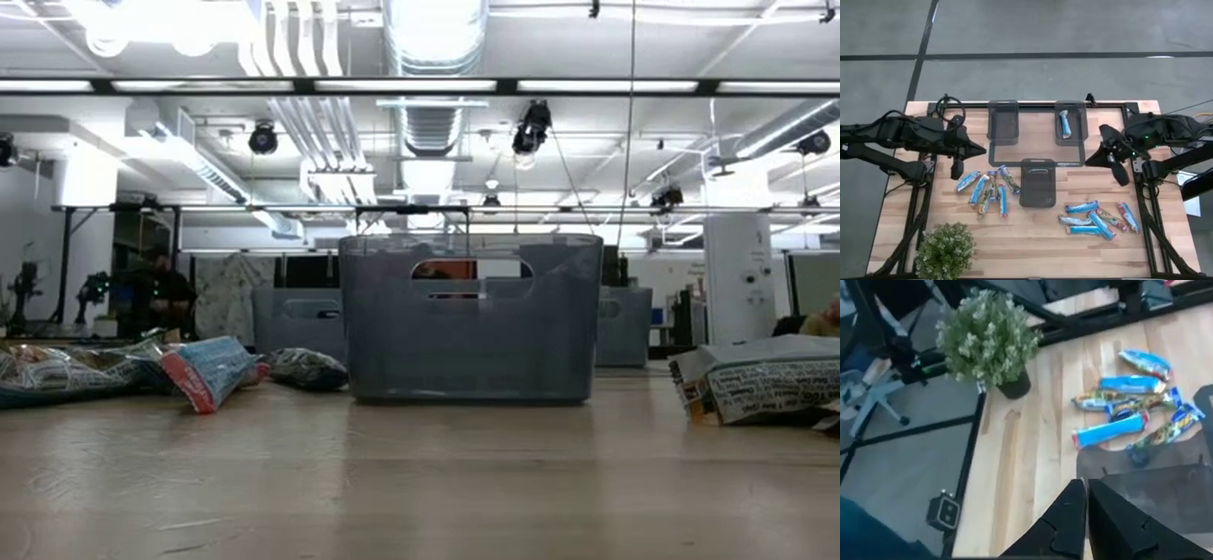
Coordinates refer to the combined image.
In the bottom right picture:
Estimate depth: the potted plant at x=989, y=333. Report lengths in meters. 0.499 meters.
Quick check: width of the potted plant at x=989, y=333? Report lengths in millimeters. That'd be about 182 millimeters.
